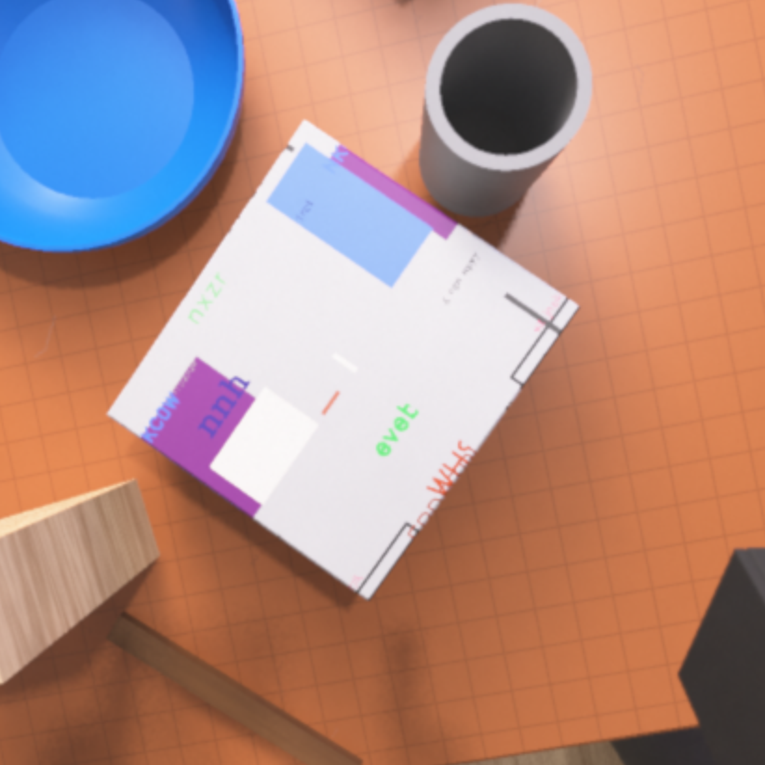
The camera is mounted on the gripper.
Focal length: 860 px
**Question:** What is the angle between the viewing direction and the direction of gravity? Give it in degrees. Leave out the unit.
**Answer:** 1

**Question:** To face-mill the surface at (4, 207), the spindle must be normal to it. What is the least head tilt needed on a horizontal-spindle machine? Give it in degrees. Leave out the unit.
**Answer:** 44

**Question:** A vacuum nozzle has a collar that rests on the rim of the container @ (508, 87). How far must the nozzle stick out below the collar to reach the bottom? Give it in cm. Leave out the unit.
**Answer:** 7.9

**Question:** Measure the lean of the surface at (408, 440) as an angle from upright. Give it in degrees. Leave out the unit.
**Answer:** 90

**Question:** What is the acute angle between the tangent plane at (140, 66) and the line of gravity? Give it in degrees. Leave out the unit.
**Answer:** 90

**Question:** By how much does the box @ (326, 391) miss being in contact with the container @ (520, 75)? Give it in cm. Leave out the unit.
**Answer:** 1.2

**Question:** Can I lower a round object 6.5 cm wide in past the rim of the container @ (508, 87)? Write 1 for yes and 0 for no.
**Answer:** 0

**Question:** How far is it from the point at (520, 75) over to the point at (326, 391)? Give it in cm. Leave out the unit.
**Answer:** 12.3

